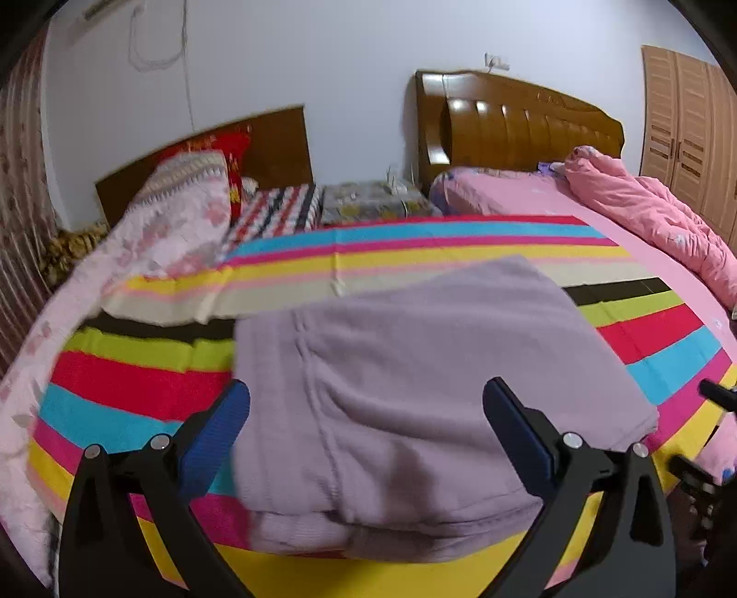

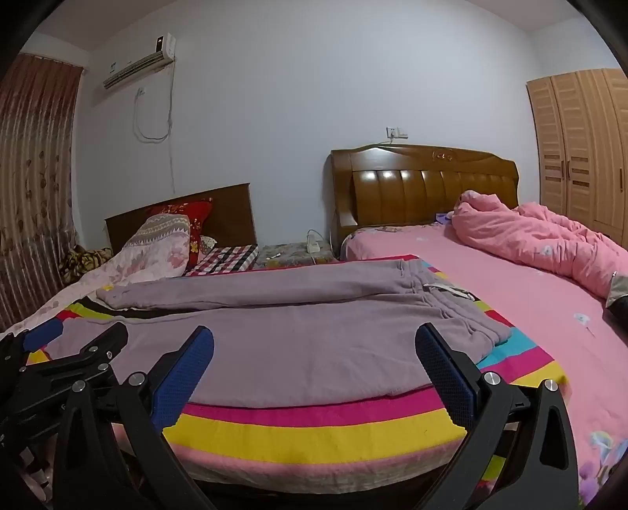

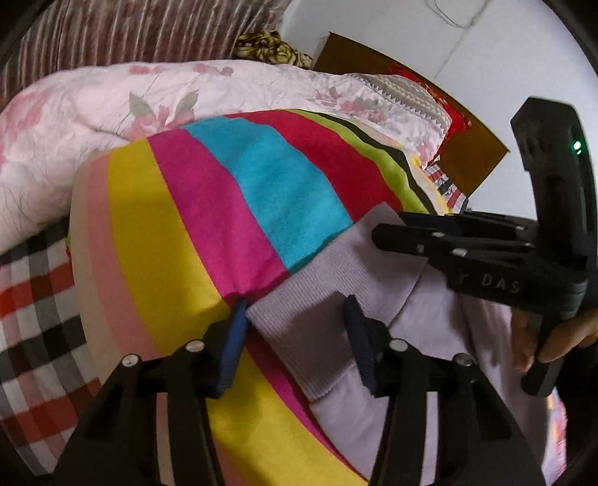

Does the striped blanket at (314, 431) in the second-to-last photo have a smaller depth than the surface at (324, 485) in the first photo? No
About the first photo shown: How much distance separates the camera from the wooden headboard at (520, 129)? 48.5 inches
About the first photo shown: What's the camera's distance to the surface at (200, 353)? 11.0 inches
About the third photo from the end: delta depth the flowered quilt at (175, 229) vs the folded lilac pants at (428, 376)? 26.7 inches
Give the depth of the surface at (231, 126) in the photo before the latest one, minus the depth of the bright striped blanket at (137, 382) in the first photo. 50.6 inches
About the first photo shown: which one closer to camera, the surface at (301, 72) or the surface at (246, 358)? The surface at (246, 358)
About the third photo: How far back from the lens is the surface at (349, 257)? 5.3 inches
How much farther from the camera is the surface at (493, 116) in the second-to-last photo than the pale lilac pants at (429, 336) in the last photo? 55.5 inches
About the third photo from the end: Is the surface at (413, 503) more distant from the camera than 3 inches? Yes
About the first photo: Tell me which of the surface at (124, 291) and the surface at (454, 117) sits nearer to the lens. The surface at (124, 291)
